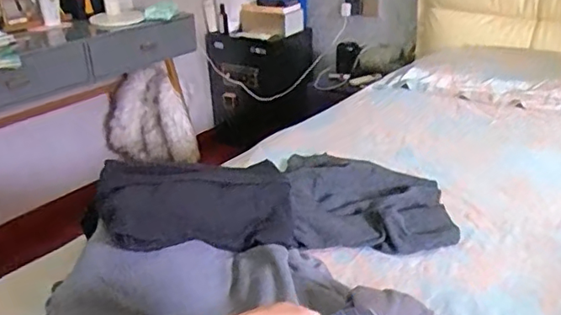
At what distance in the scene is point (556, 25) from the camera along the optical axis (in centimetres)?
208.8

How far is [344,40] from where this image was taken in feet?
9.22

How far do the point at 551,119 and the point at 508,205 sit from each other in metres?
0.64

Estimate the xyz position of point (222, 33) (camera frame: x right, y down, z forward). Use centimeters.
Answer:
(-30.5, -65.4, 291.0)

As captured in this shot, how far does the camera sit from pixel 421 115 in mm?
1703

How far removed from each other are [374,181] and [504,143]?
1.654 ft

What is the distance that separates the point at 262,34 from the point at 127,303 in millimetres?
2215

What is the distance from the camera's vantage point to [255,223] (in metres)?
1.02

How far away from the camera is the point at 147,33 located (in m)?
2.13

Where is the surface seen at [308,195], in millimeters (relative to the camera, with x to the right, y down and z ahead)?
(59, 81, 1148)

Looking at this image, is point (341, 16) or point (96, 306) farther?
point (341, 16)

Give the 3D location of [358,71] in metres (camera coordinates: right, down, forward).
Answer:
(0.397, -0.437, 2.765)

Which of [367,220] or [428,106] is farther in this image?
[428,106]

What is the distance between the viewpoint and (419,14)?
2516 mm

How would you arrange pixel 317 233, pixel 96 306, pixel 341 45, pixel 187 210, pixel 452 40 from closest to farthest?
pixel 96 306
pixel 187 210
pixel 317 233
pixel 452 40
pixel 341 45

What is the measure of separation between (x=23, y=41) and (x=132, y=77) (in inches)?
18.83

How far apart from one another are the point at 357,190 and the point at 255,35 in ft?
6.22

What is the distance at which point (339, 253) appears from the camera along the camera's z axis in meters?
1.03

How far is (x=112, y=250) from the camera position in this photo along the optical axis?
0.85 m

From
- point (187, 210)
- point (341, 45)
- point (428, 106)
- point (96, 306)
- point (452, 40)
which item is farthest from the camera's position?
point (341, 45)

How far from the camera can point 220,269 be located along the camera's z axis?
0.93m

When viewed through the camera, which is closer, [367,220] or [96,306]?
[96,306]

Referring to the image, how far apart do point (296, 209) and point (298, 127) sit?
57.1 cm
